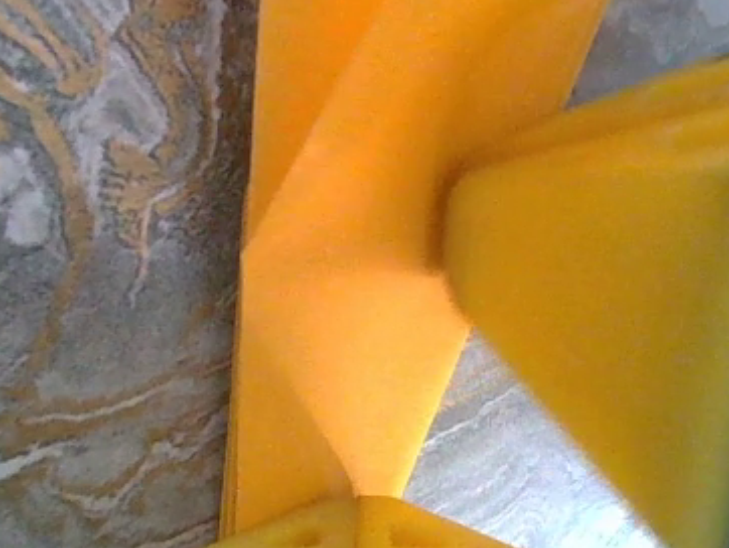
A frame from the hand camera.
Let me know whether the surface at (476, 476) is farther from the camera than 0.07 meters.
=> yep
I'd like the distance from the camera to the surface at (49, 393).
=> approx. 6.7 centimeters
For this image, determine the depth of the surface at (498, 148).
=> approx. 8.8 centimeters
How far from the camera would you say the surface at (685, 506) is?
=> approx. 6.3 centimeters
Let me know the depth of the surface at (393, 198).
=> approx. 8.2 centimeters
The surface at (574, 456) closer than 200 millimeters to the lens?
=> yep
